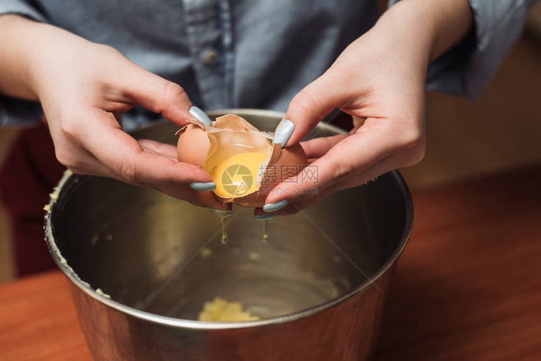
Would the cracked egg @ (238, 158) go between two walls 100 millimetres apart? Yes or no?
Yes
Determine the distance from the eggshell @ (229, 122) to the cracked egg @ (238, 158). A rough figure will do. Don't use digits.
Twenty-one millimetres
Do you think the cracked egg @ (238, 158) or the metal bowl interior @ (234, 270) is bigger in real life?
The metal bowl interior
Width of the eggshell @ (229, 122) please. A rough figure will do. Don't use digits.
Forty-three millimetres
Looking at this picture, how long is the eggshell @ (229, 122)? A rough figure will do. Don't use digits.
Sixty-seven millimetres
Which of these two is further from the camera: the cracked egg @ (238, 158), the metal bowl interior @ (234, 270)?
The metal bowl interior
